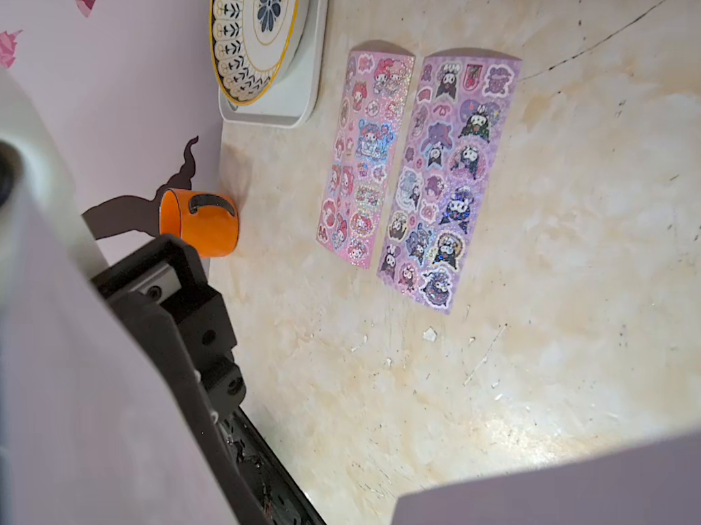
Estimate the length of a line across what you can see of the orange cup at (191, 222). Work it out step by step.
True span ~ 10.6 cm
Edges: (159, 218), (238, 229)
Apparent span = sqrt((238 - 159)**2 + (229 - 218)**2) = 80 px
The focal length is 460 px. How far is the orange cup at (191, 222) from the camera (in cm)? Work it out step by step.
Distance = focal length * true span / apparent span = 460 * 10.6 / 80 = 61.0 cm
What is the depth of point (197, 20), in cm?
63.6
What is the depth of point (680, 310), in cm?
23.9
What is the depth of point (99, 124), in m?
0.62
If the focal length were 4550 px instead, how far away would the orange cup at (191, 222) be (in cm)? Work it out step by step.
Distance = focal length * true span / apparent span = 4550 * 10.6 / 80 = 602.9 cm
